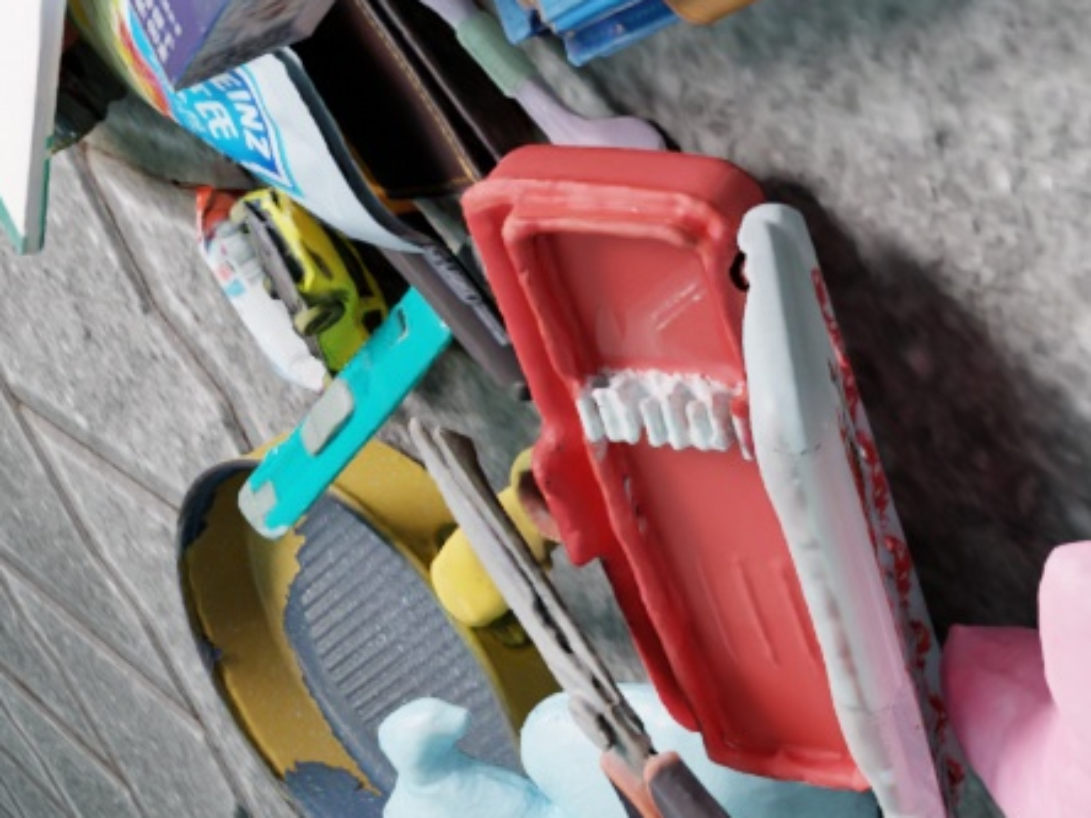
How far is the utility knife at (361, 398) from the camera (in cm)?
70.9
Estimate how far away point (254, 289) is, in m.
0.78
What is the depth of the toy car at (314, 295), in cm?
72.4
